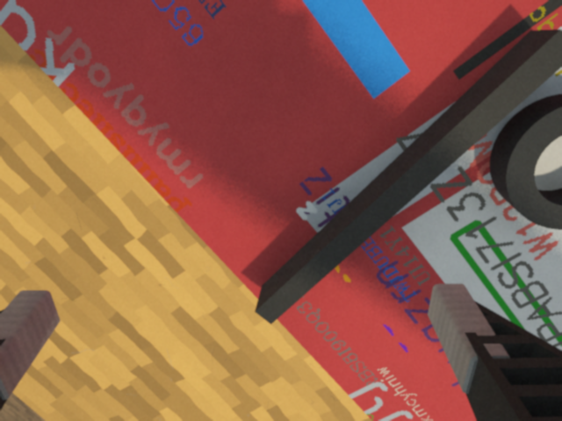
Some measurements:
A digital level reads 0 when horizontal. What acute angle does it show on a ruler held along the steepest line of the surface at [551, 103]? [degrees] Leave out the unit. 90
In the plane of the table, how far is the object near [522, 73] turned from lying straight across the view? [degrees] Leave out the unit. 49
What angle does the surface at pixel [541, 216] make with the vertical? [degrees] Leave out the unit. 90
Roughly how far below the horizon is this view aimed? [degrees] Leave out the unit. 67
